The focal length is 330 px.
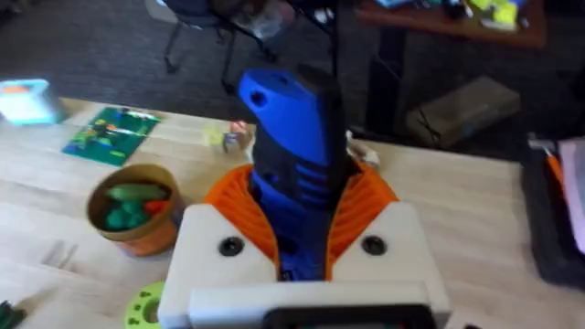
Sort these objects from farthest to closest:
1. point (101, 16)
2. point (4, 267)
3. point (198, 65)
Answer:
1. point (101, 16)
2. point (198, 65)
3. point (4, 267)

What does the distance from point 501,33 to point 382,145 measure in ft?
2.927

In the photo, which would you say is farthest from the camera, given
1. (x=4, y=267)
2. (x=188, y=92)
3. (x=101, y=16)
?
(x=101, y=16)

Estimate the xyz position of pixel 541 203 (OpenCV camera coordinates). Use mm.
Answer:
(405, 72, 551)

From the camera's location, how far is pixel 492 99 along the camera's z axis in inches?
81.43

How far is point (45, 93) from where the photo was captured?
766 mm

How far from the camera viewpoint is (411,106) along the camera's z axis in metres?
2.115

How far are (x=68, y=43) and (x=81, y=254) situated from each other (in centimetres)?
290.2

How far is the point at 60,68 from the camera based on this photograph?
250.1 cm

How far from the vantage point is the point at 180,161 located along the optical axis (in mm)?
714

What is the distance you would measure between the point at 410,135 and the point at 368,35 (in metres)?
1.126

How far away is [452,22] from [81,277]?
1.428 m

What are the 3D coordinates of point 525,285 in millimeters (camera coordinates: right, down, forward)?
(355, 196, 519)

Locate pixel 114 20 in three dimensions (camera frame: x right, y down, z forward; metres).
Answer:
(-1.643, -1.262, 3.019)

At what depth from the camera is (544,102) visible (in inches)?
84.46

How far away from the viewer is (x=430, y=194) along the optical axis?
64.0 cm

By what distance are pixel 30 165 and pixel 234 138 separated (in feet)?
1.449

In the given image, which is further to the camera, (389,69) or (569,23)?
(569,23)

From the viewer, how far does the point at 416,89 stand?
2239mm

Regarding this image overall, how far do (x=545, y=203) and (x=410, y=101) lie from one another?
1689mm

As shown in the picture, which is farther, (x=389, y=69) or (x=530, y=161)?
(x=389, y=69)

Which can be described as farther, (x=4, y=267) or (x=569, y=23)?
(x=569, y=23)

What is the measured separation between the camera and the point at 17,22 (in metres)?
3.045
